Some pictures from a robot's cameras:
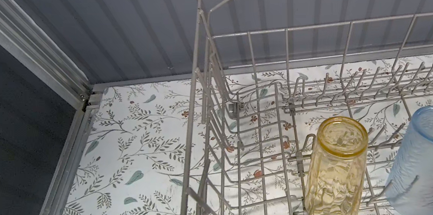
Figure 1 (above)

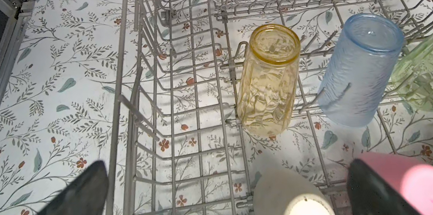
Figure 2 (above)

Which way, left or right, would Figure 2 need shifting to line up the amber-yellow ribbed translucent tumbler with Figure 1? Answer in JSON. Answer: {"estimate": "right"}
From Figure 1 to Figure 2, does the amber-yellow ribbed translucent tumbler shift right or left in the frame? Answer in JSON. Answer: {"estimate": "left"}
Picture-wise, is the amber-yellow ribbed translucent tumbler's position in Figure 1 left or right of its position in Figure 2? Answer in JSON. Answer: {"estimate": "right"}
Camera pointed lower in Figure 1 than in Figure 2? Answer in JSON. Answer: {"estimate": "no"}
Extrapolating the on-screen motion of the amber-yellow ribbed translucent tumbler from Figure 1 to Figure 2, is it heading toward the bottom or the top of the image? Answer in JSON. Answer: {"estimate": "the top"}
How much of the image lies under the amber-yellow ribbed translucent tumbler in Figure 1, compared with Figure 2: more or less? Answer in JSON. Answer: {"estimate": "less"}
